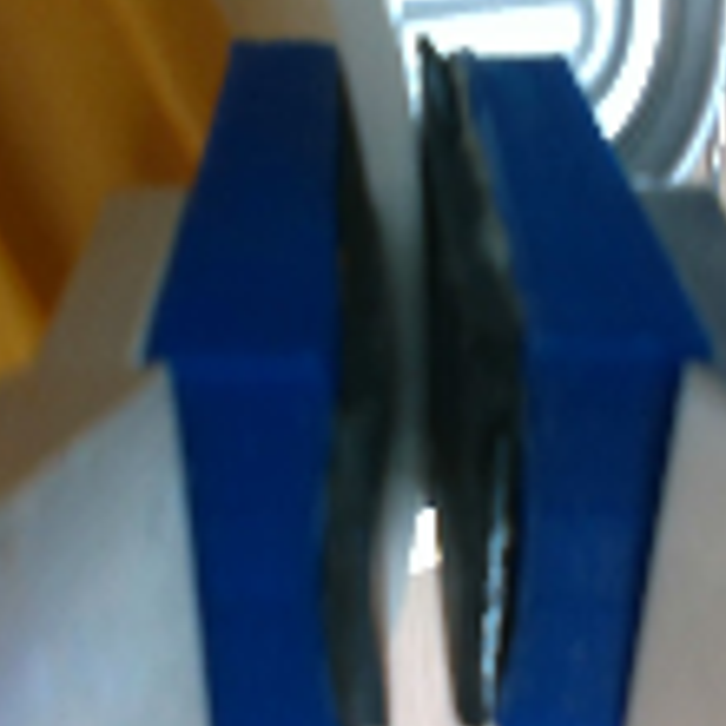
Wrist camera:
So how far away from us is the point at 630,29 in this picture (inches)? 10.9 inches.
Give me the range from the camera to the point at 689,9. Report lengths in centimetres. 27.8 centimetres.
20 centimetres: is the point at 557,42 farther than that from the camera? Yep.
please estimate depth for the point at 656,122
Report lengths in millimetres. 289 millimetres.
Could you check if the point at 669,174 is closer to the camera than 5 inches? Nope.
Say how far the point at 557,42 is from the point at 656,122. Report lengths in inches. 1.8 inches.
